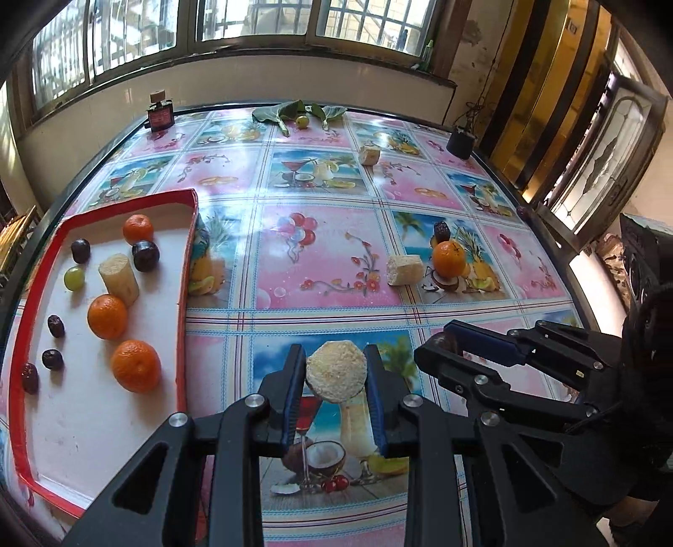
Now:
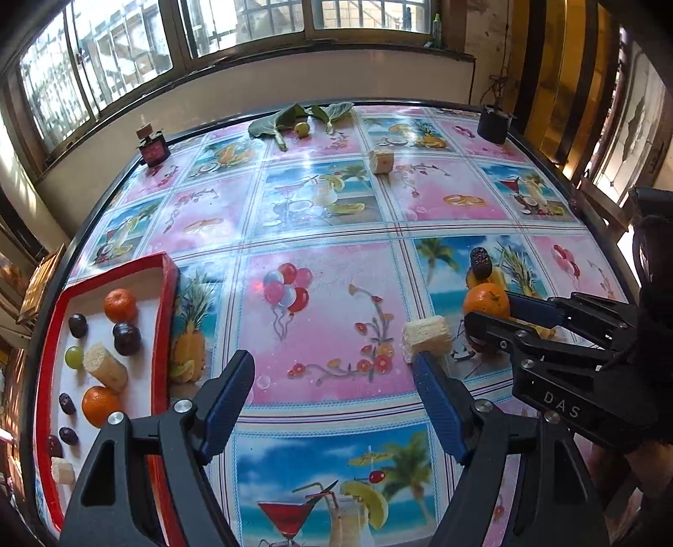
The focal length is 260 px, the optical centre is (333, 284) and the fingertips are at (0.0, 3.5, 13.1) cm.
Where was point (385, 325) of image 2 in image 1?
[372, 261]
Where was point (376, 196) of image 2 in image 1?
[363, 179]
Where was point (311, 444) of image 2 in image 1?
[320, 339]
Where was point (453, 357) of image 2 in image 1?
[423, 288]
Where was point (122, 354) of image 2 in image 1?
[138, 268]
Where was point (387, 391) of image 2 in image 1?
[377, 304]
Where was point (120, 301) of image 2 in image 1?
[143, 223]
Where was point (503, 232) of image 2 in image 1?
[459, 217]
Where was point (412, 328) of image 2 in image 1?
[396, 257]
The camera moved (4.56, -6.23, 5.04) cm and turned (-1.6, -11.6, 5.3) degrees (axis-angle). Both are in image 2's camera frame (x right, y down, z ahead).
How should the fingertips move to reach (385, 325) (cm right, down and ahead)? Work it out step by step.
Same point in image 1: (372, 261)
Lens distortion: small
Without the rotation = (372, 261) rotated by (1.6, 11.6, -5.3) degrees = (426, 246)
Disparity in y = 246 - 325 = -79 px
Pixels from centre = 246 - 284 = -38 px
Depth = (focal length * move down - pixels from centre * move ahead) / disparity = (260 * (-6.23) - (-38) * 5.04) / (-79) = (-1619.8 - (-191.52)) / (-79) = -1428.28 / (-79) = 18.1 cm
Right of the camera = (x - centre x) * depth / focal length = (385 - 333) * 18.1 / 260 = 3.6 cm
Down from the camera = (y - centre y) * depth / focal length = (325 - 284) * 18.1 / 260 = 2.9 cm
From the fingertips = (right, down, depth) - fingertips = (3.6, 2.9, 18.1) - (0.0, 3.5, 13.1) = (3.6, -0.6, 5.0) cm
Between the fingers? no
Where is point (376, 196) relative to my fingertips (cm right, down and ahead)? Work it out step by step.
Same point in image 1: (363, 179)
Lens distortion: too large to triangulate
Depth: about 25.5 cm
Right of the camera: about 4.4 cm
Down from the camera: about -9.1 cm
From the fingertips = (right, down, depth) - fingertips = (4.4, -9.1, 25.5) - (0.0, 3.5, 13.1) = (4.4, -12.6, 12.4) cm
Between the fingers? no
